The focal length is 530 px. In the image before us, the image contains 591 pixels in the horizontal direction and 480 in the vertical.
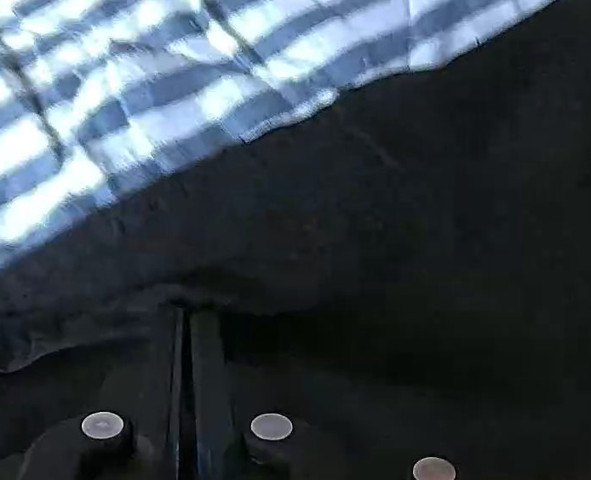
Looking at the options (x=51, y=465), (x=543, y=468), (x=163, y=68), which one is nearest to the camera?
(x=51, y=465)

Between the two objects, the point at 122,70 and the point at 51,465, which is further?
the point at 122,70

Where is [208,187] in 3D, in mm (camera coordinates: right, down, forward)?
(-25, -15, 148)

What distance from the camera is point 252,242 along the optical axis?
0.468ft

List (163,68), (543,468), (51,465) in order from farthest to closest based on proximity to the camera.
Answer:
(163,68) > (543,468) > (51,465)

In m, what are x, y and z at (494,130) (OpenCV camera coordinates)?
(0.067, -0.034, 0.163)

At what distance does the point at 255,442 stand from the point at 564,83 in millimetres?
169

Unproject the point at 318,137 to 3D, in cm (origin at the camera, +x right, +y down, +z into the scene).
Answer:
(0.7, -3.0, 15.6)

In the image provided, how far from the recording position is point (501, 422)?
0.437 feet

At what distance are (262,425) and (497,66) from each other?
151mm

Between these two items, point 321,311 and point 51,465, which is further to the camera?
point 321,311

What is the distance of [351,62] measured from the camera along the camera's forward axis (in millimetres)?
173

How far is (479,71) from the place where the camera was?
172mm

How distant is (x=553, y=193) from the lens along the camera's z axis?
15.7 cm

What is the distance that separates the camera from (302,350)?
13.5cm

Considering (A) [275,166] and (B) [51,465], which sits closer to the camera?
(B) [51,465]

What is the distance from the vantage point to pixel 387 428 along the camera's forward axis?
0.130m

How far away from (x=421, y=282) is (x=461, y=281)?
12 millimetres

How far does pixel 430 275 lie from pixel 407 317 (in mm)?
14

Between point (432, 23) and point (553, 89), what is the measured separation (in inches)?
2.08

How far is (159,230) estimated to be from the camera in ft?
0.467

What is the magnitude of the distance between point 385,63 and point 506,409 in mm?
118

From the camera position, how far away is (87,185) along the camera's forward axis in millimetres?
148
